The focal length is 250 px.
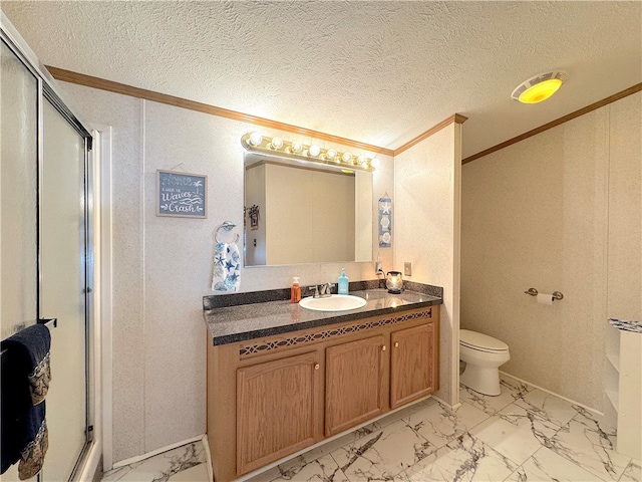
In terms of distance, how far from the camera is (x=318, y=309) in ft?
5.18

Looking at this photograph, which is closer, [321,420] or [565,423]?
[321,420]

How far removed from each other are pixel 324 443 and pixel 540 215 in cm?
245

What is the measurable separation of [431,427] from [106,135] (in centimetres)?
271

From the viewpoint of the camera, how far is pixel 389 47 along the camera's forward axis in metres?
1.20

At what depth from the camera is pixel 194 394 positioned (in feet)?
5.08

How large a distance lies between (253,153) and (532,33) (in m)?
1.64

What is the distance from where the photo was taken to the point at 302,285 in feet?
6.33

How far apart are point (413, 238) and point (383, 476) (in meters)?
1.62

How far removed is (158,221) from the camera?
57.6 inches

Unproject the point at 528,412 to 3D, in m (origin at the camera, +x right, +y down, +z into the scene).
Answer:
(1.55, 1.28, 1.84)

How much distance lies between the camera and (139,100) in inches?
56.0

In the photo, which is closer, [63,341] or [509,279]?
[63,341]

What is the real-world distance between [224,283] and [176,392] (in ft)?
2.32

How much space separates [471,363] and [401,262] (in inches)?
39.9

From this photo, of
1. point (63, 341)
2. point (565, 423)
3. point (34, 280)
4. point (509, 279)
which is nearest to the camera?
point (34, 280)

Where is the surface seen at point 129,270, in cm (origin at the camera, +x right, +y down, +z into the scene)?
(-109, 17, 140)

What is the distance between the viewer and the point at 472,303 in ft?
8.70

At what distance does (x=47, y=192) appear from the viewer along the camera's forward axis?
0.98 meters

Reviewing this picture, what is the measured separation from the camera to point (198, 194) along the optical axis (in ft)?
5.09

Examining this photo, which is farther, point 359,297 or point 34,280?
point 359,297

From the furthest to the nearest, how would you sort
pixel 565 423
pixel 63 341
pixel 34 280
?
pixel 565 423
pixel 63 341
pixel 34 280

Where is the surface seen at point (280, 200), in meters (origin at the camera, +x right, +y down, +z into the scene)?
(-0.31, -0.31, 1.86)
